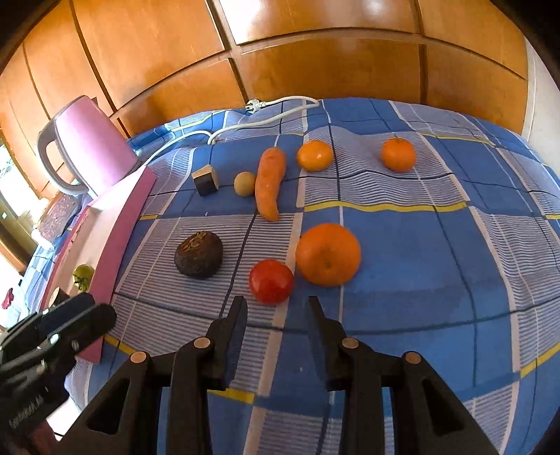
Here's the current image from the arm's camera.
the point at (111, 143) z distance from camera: 12.2 inches
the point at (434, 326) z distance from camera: 3.8 inches
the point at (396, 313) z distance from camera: 4.4 inches
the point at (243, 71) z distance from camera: 13.4 inches
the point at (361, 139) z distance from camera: 9.5 inches
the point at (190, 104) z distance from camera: 15.9 inches
